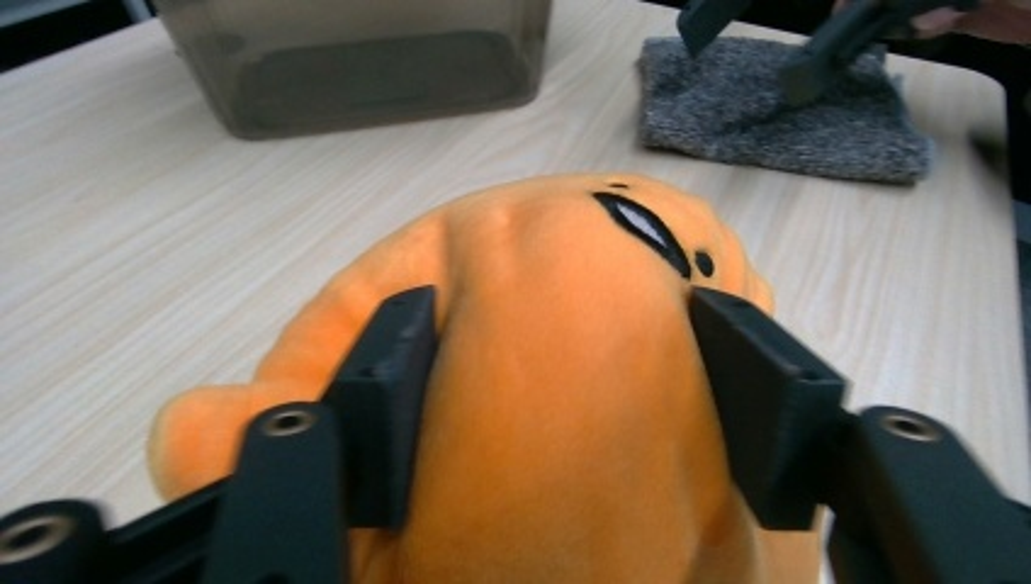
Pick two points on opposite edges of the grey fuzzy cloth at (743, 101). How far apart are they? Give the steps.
True size: about 15.1 cm
Edges: (644, 88), (907, 123)
Size in the image = sqrt((907 - 644)^2 + (123 - 88)^2) = 265 px
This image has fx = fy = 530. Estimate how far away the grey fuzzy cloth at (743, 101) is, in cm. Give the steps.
Depth = focal length * true size / size in the image = 530 * 15.1 / 265 = 30.2 cm
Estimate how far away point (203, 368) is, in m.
0.204
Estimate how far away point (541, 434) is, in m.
0.079
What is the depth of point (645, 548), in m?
0.076
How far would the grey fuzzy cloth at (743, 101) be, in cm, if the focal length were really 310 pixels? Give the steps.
Depth = focal length * true size / size in the image = 310 * 15.1 / 265 = 17.7 cm
